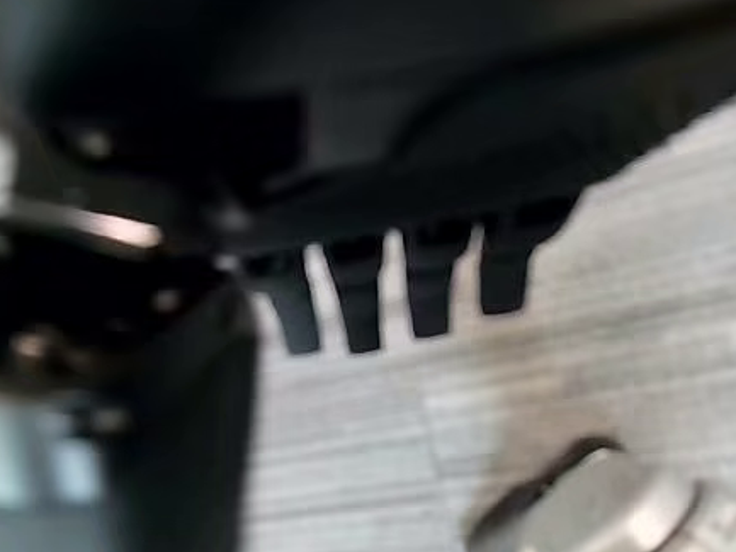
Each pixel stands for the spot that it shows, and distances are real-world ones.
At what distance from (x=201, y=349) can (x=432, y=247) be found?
0.058 m

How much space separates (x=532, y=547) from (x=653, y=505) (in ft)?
0.269

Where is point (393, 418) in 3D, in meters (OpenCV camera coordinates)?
(0.031, 0.175, 0.616)

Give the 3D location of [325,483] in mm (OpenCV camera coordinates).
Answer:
(-53, 262, 620)

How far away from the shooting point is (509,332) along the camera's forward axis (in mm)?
609

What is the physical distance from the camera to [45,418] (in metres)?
0.052

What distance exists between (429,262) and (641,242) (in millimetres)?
562

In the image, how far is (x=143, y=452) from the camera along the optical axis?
2.25 inches

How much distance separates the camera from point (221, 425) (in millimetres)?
71

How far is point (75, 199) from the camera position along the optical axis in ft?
0.202

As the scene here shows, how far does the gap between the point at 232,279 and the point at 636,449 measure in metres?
0.620

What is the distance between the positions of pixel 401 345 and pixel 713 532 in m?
0.390

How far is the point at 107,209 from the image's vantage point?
0.207ft

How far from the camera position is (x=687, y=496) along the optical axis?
0.909 feet

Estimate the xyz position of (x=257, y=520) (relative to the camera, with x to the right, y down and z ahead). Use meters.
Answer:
(-0.143, 0.318, 0.624)

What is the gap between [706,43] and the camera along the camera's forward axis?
0.058 metres

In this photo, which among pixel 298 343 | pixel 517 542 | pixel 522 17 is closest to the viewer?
pixel 522 17

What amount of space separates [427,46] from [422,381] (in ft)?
1.928

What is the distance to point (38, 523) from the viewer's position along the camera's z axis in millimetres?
55

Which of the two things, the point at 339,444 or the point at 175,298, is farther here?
the point at 339,444

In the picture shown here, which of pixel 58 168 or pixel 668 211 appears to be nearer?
pixel 58 168

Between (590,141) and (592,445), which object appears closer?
(590,141)

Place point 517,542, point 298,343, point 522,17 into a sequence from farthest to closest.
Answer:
point 517,542 > point 298,343 > point 522,17
